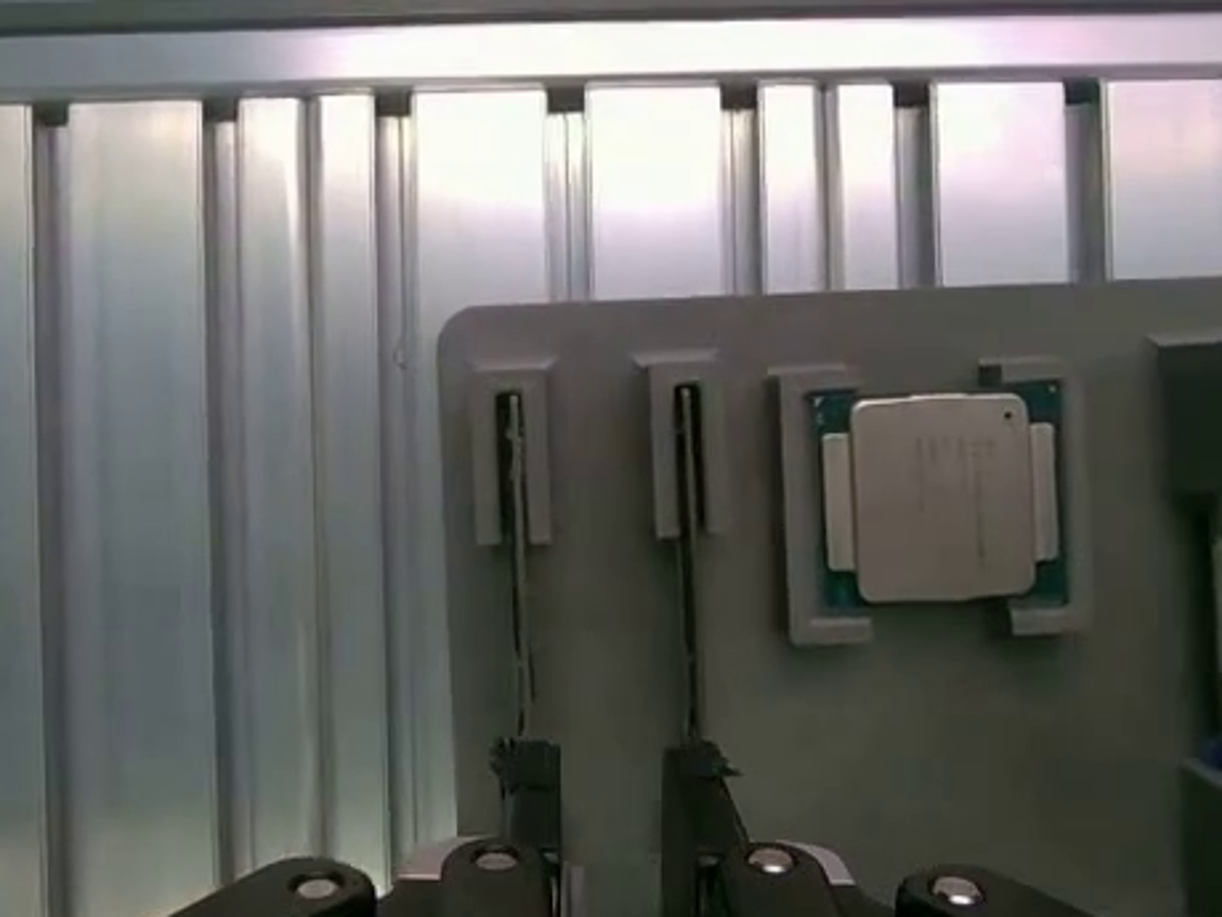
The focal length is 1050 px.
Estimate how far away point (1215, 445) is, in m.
0.214
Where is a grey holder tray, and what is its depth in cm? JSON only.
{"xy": [992, 734], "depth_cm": 23.0}
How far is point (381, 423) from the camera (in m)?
0.242
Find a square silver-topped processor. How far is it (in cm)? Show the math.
Pixel: (944, 495)
Edges: (939, 396), (947, 600)
Size in pixels = √((947 − 939)² + (600 − 396)²) = 204 px
Actual size ≈ 4.3 cm
Depth = focal length × actual size / size in pixels = 1050 × 4.3 / 204 = 22.1 cm
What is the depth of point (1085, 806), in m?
0.230
